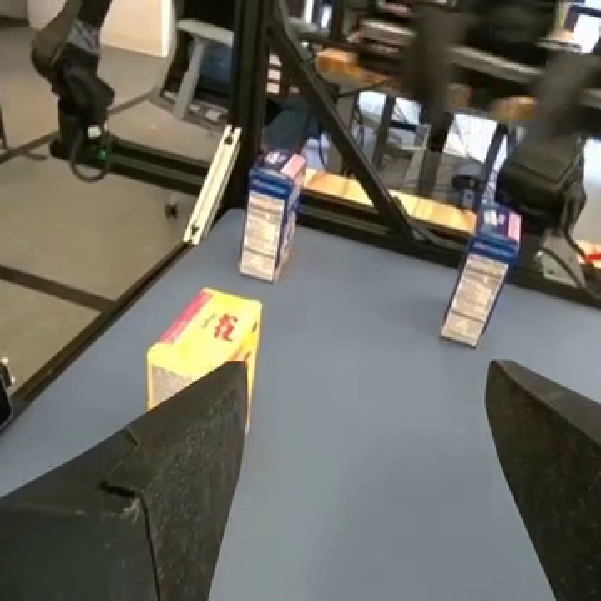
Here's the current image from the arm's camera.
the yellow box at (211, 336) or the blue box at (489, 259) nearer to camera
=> The yellow box.
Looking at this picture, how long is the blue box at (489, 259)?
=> Roughly 5.3 inches.
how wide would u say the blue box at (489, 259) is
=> Roughly 1.5 inches.
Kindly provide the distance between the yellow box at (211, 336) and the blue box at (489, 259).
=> Roughly 11.0 inches.
